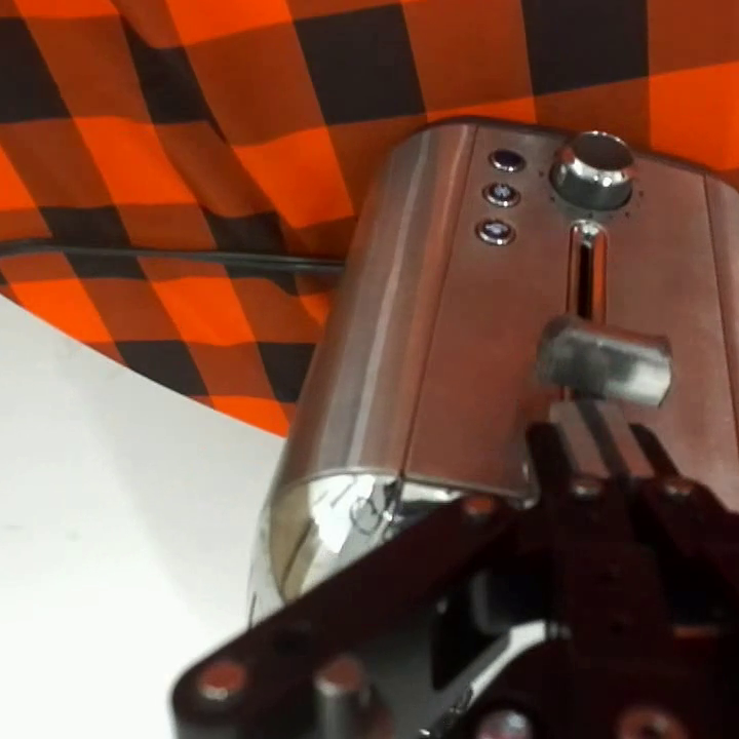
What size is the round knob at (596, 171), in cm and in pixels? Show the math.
Physical span ≈ 2.4 cm
Edges: (551, 168), (631, 174)
Span in the image = √((631 − 551)² + (174 − 168)²) = 80 px
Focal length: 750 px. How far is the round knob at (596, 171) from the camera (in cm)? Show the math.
Depth = focal length × physical span ÷ span in the image = 750 × 2.4 ÷ 80 = 22.5 cm
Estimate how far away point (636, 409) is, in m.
0.189
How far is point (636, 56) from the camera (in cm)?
24.8
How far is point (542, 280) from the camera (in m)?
0.213
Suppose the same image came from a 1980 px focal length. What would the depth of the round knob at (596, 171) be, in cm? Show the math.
Depth = focal length × physical span ÷ span in the image = 1980 × 2.4 ÷ 80 = 59.4 cm
